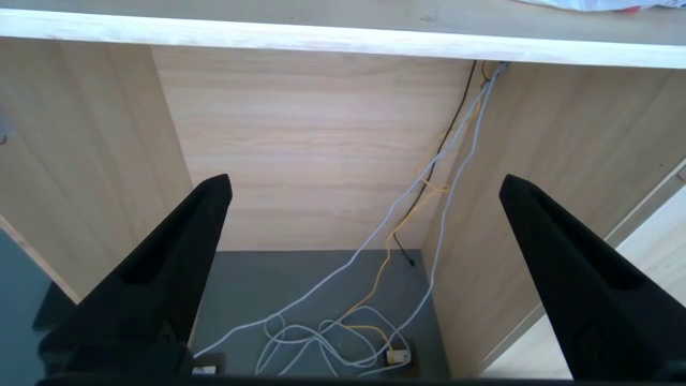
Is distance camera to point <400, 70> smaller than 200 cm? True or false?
true
